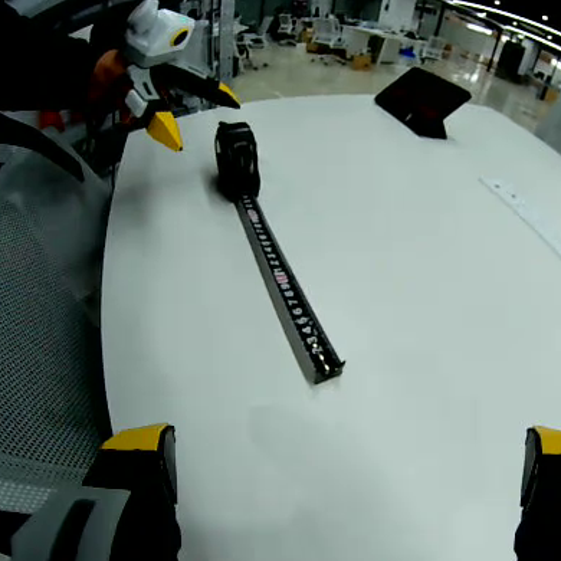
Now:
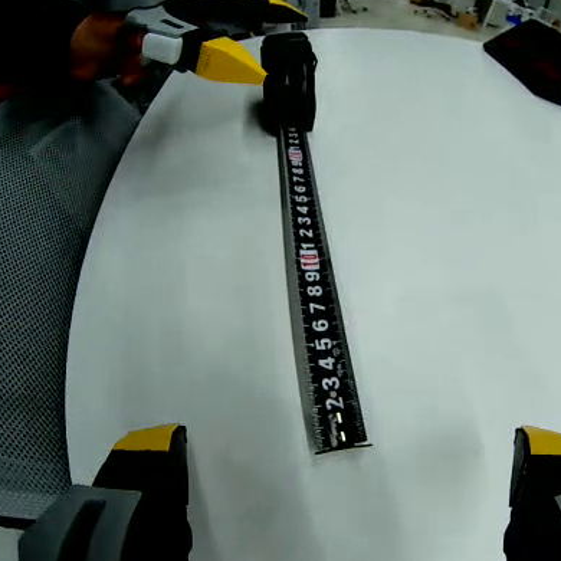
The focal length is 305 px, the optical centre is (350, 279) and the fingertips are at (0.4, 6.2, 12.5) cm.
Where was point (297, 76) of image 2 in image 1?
[246, 159]
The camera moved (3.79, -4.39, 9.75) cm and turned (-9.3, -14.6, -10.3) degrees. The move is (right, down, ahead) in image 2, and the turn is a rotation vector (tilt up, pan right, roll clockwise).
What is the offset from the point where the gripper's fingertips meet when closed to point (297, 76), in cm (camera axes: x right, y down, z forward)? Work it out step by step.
Match in image 1: (246, 159)
Lens distortion: large, but it mostly cancels out here
Corrected for the turn = (246, 159) rotated by (9.3, 14.6, 10.3) degrees = (350, 94)
Shift in x = 350 - 297 = 53 px
Pixels from centre = 350 - 350 = 0 px
Depth = (focal length · move right - pixels from centre · move ahead) / shift = (305 · 3.79 - 0 · 9.75) / 53 = (1155.95 - 0) / 53 = 1155.95 / 53 = 21.8 cm
Right of the camera ≈ -4.6 cm
Down from the camera ≈ -17.5 cm
From the fingertips = (right, down, depth) - fingertips = (-4.6, -17.5, 21.8) - (0.4, 6.2, 12.5) = (-5.0, -23.7, 9.3) cm
Between the fingers? no
